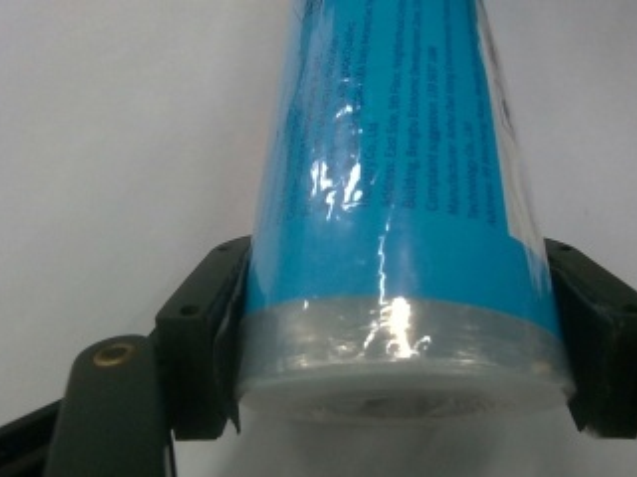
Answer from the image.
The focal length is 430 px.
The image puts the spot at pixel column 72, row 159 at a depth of 14 centimetres.
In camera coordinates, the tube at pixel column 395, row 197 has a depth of 6 centimetres.
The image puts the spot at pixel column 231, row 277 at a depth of 7 centimetres.
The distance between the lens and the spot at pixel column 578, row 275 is 7 centimetres.
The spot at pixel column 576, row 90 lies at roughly 16 centimetres from the camera.
